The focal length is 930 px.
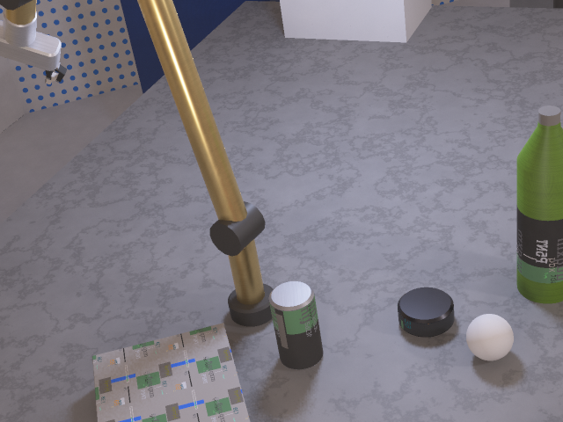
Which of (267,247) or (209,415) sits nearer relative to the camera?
(209,415)

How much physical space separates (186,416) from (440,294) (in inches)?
17.20

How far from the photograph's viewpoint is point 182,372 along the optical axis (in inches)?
52.37

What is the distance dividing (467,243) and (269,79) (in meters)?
0.823

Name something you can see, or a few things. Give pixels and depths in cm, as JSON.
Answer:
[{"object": "can", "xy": [426, 312], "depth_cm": 139.9}]

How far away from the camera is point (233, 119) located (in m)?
2.090

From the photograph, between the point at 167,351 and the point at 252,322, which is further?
the point at 252,322

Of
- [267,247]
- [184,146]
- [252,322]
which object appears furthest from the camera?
[184,146]

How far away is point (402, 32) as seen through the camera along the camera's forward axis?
2.291 meters

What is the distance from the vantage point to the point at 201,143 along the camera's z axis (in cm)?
133.1

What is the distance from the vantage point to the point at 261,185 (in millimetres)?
1837

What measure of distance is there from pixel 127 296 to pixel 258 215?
323 millimetres

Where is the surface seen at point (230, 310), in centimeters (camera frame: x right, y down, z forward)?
(-8.2, 16.0, 149.1)

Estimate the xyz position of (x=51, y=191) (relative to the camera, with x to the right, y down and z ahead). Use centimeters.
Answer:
(-47.7, -4.1, 193.3)

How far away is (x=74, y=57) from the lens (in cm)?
374.3

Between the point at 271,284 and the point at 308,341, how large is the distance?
0.756 ft

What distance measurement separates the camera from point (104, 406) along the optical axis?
129.4 centimetres

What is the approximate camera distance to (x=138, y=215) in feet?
5.924
